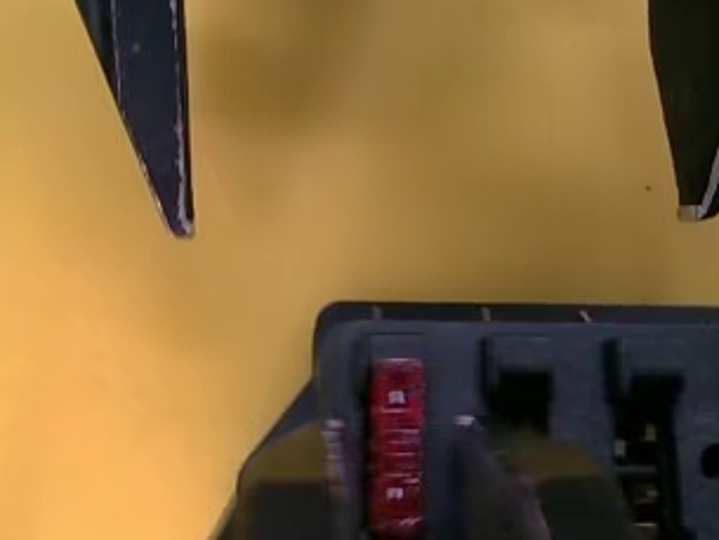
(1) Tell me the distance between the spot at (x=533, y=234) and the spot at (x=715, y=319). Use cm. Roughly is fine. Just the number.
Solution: 3
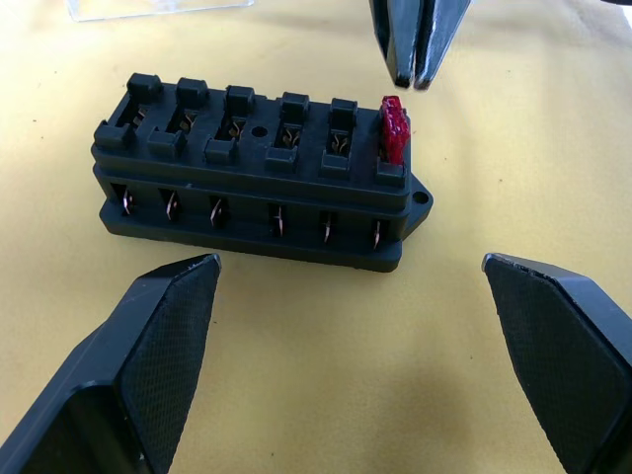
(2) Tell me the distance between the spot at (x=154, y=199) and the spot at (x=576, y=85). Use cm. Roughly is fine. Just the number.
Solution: 20
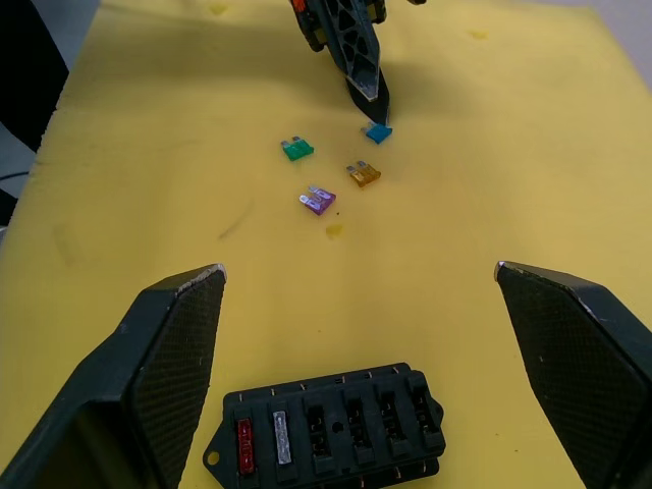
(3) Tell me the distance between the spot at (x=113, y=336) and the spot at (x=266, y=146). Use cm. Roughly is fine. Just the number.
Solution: 24
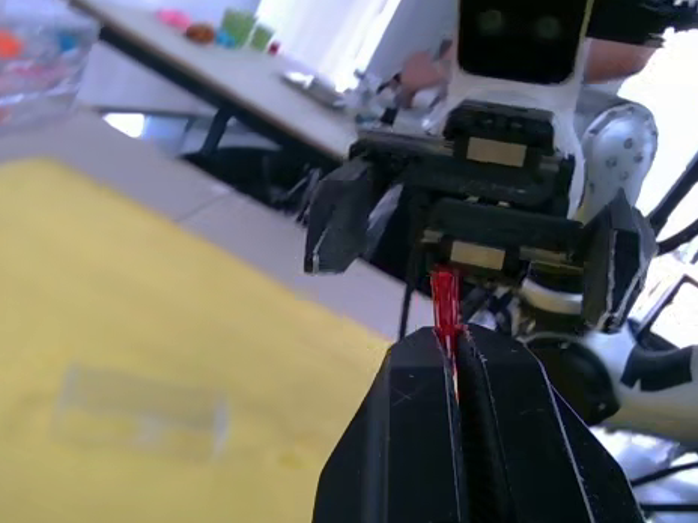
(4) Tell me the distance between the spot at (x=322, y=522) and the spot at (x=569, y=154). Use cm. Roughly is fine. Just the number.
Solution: 17
